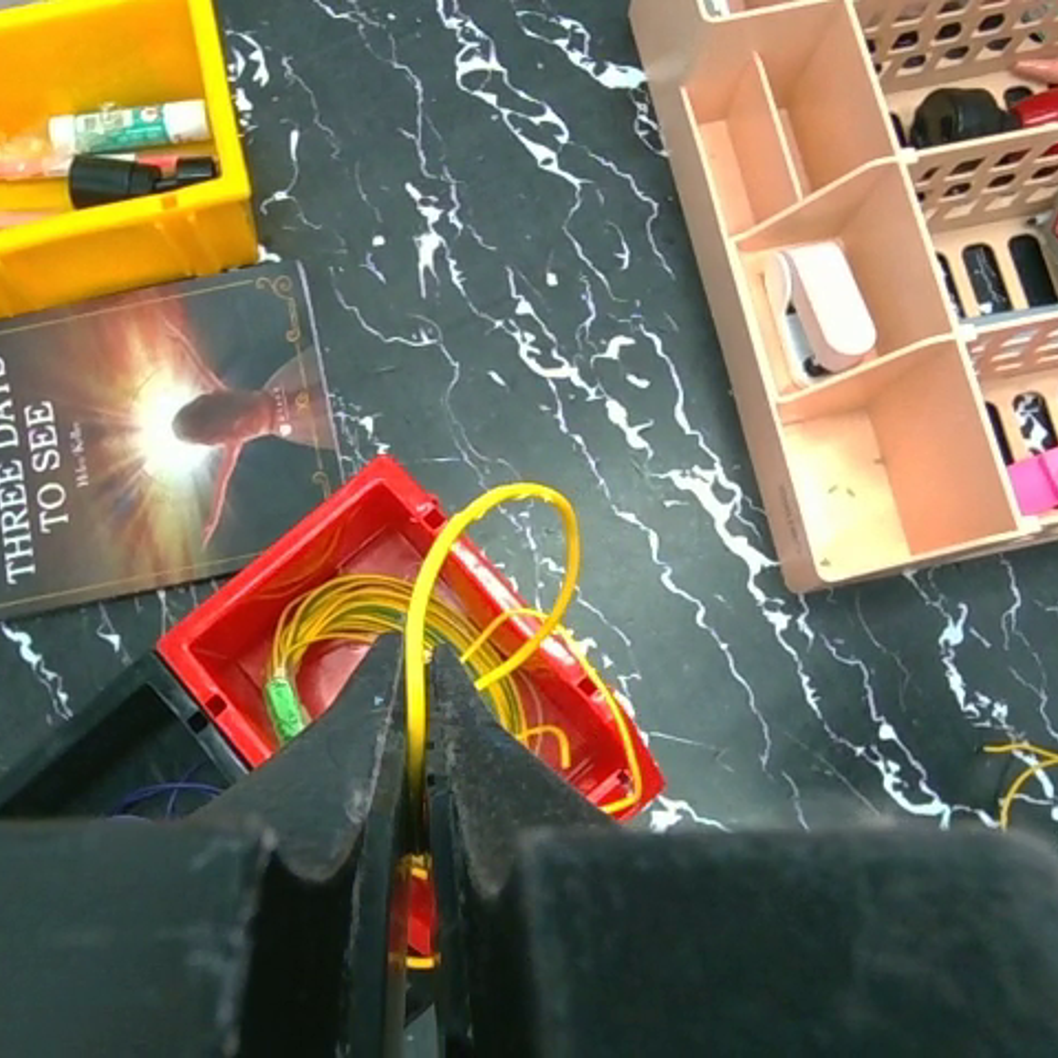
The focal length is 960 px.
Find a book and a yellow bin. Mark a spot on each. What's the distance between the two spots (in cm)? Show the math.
Book: at (120, 435), depth ≈ 46.1 cm
Yellow bin: at (9, 67), depth ≈ 45.4 cm
Gap in the image plane ≈ 18.4 cm
Depth gap = 46.1 - 45.4 = 0.7 cm
Total distance = √(gap in the image plane² + depth gap²) = √(18.4² + 0.7²) = 18.4 cm
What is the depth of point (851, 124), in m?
0.420
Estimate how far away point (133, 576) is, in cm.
45.0
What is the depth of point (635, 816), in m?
0.430
